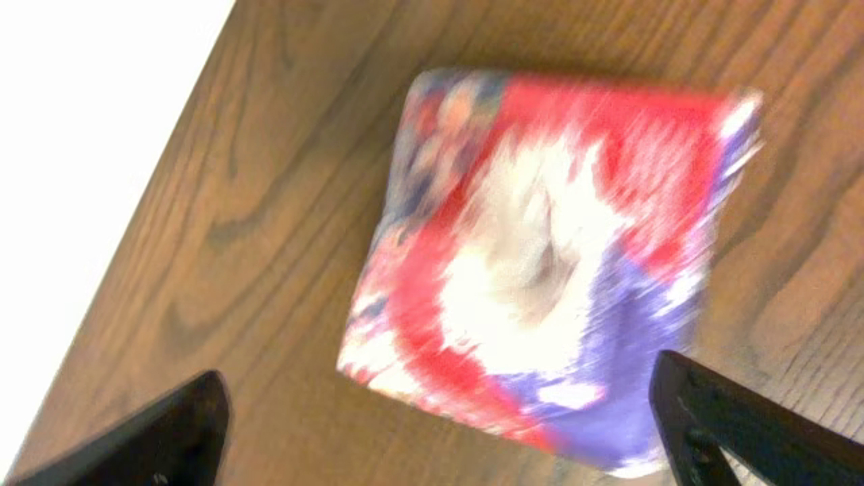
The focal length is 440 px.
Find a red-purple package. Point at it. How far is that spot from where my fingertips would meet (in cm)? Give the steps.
Where the fingertips would meet: pixel (427, 402), depth ≈ 9.5 cm
Red-purple package: pixel (529, 292), depth ≈ 15.4 cm
Ahead = object depth - fingertip depth = 15.4 - 9.5 = 5.9 cm
Right of the fingertips ≈ 3.6 cm
Down from the fingertips ≈ -1.7 cm
Distance = √(ahead² + right² + down²) = √(5.9² + 3.6² + (-1.7)²) = 7.1 cm
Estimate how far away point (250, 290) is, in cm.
26.1
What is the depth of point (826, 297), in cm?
17.5
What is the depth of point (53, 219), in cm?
24.8
